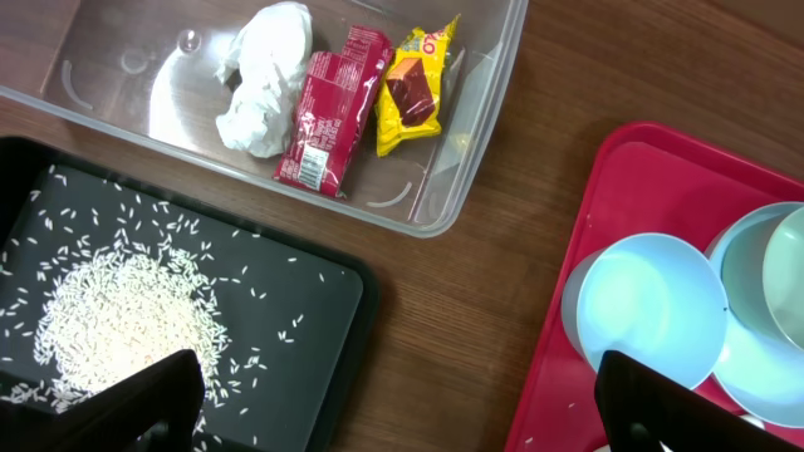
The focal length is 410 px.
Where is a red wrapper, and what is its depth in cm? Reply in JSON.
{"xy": [344, 75], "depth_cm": 26.9}
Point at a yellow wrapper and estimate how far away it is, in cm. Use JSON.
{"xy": [408, 101], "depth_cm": 28.4}
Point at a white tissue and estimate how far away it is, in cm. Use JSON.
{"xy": [271, 44], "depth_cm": 26.9}
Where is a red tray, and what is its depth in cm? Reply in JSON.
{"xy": [671, 186], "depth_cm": 34.8}
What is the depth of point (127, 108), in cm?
29.9
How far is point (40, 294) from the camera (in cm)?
28.1
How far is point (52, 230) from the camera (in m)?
0.285
